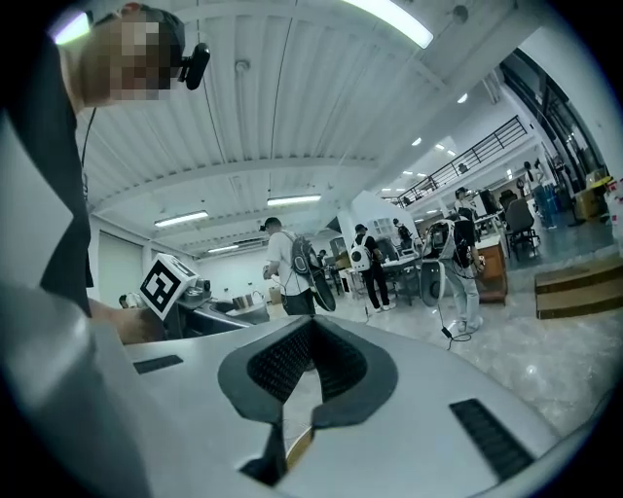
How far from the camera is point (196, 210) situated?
2.759 metres

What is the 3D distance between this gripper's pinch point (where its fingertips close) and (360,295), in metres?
4.106

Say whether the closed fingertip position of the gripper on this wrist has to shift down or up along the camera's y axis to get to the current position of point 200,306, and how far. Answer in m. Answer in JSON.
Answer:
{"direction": "down", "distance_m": 0.029}

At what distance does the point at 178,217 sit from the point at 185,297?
3332 mm

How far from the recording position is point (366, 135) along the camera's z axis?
2.020 meters

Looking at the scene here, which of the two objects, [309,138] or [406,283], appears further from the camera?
[406,283]

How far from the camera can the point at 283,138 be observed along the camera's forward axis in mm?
1776

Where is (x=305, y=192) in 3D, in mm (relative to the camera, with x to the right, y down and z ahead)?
(-160, -1252, 3414)

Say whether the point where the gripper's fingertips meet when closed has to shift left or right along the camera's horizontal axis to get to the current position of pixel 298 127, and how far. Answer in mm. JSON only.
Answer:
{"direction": "left", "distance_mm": 173}

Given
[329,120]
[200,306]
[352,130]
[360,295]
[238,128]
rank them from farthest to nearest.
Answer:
[360,295], [352,130], [329,120], [238,128], [200,306]

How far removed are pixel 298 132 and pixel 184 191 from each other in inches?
86.53

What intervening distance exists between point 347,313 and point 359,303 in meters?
0.521

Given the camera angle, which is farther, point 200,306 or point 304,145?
point 304,145

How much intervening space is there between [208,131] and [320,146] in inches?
63.46

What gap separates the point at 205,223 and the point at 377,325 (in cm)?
435.6

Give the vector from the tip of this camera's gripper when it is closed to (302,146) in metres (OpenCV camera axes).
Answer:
(-0.140, -1.556, 1.905)

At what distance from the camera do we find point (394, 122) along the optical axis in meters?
1.746

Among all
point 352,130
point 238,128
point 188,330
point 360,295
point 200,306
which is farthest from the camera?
point 360,295

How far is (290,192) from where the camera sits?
10.725 feet

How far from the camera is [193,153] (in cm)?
145.7

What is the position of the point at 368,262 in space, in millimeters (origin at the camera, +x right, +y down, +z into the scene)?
(905, 289, 2250)

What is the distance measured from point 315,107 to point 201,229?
370.5cm

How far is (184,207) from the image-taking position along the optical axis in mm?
2501

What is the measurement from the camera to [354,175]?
121.85 inches

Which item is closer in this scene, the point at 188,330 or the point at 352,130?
the point at 188,330

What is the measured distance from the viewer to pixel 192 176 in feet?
5.538

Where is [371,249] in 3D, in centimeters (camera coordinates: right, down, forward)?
(97.9, 8.9, 231.6)
